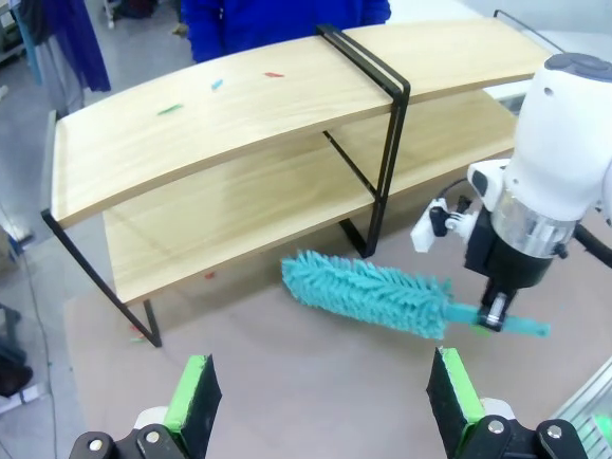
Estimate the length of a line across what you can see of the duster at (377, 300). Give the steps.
True size ≈ 8.3 cm
Edge pixels: (372, 323), (385, 267)
Size in the image = √((385 − 372)² + (323 − 267)²) = 57 px
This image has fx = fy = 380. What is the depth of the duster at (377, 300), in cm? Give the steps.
Depth = focal length × true size ÷ size in the image = 380 × 8.3 ÷ 57 = 55.3 cm
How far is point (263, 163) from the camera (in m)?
0.617
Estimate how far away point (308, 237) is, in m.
0.731
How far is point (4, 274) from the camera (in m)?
1.560
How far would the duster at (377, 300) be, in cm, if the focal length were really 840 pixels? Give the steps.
Depth = focal length × true size ÷ size in the image = 840 × 8.3 ÷ 57 = 122.3 cm
